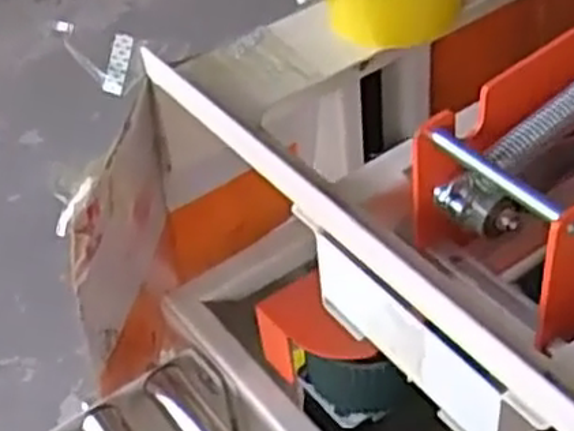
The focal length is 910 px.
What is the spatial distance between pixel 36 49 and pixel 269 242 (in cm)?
165.9

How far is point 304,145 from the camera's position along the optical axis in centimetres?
86.2

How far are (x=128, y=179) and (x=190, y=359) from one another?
166mm

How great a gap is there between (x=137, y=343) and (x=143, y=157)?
17.4 cm

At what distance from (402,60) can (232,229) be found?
22.4cm

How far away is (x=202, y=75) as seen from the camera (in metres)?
0.62

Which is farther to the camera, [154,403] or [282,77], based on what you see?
[154,403]

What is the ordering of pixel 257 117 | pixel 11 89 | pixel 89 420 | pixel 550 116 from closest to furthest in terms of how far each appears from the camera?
pixel 550 116 < pixel 257 117 < pixel 89 420 < pixel 11 89

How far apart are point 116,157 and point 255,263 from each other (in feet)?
0.70

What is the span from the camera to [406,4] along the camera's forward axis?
628mm

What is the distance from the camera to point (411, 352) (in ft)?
1.57

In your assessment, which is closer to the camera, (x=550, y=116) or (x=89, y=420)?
(x=550, y=116)

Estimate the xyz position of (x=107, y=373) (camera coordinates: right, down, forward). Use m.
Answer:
(-0.134, 0.117, 0.678)

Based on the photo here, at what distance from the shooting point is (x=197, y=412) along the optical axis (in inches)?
26.92

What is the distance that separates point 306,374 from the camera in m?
0.66

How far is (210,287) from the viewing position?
0.76 metres

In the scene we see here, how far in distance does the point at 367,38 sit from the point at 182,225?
11.05 inches

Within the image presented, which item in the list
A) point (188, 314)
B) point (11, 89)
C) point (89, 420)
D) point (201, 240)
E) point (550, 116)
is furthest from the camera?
point (11, 89)

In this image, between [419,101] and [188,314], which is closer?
[188,314]

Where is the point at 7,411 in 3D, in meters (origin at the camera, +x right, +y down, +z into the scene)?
(-0.455, 0.319, 1.491)

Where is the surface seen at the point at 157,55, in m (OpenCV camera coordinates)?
(-0.087, -0.107, 0.614)

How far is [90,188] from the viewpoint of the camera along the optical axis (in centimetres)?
56.8

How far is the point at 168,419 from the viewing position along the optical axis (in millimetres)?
681
